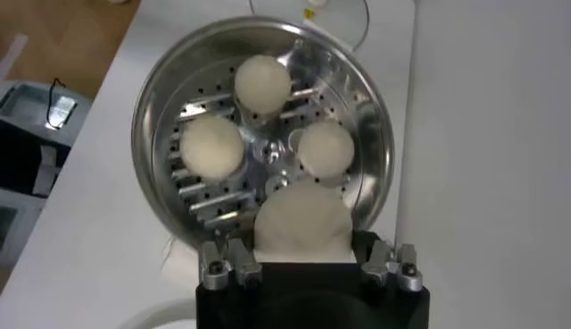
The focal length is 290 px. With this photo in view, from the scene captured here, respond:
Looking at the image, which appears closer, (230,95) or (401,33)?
(230,95)

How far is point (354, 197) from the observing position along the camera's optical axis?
0.396 meters

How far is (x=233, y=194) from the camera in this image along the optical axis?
370mm

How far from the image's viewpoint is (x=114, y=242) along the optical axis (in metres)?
0.452

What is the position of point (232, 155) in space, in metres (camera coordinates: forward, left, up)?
(0.349, 0.067, 0.013)

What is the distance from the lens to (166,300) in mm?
450

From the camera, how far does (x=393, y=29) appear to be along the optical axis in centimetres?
70.7

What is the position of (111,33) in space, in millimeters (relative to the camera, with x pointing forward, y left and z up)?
(1287, 786, 586)

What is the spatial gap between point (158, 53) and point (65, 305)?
1.440 feet

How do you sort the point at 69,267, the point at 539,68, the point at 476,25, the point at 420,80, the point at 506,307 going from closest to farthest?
the point at 506,307
the point at 539,68
the point at 69,267
the point at 476,25
the point at 420,80

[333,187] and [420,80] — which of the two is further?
[420,80]

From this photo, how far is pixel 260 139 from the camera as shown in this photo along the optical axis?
39.4cm

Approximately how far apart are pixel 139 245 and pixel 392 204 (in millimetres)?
465

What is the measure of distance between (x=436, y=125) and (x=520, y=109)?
16.4 cm

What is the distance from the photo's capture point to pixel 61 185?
45.3cm

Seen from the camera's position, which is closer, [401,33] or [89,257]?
[89,257]

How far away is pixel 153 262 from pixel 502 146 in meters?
0.547

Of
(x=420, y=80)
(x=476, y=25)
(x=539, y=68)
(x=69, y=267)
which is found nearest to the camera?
(x=539, y=68)

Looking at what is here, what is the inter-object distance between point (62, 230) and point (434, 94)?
2.302ft

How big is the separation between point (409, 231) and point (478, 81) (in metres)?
0.284

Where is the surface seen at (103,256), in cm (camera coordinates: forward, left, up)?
(44.4, 28.3, -13.8)

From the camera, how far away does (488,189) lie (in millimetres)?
408

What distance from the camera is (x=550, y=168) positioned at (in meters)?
0.337
